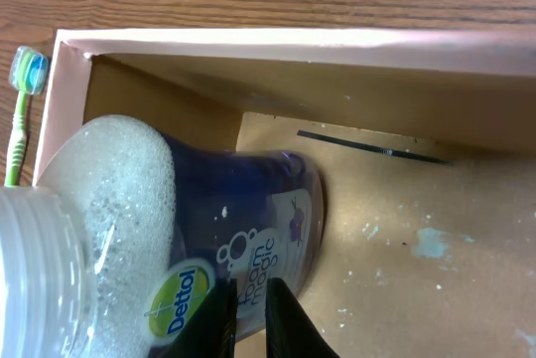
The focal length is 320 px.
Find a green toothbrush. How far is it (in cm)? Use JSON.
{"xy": [28, 71], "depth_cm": 27.5}
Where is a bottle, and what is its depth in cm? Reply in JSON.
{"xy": [242, 227], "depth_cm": 10.8}
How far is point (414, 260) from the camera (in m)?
0.134
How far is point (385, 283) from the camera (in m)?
0.139
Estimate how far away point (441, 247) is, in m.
0.130
